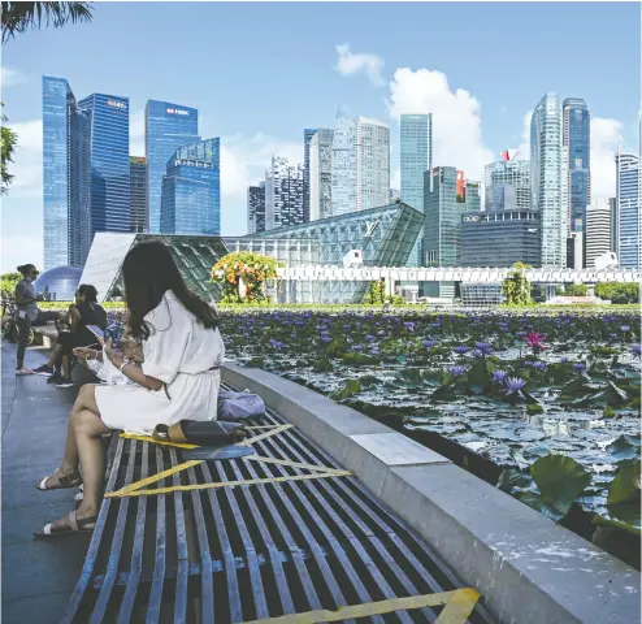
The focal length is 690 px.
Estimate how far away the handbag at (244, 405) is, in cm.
404.3
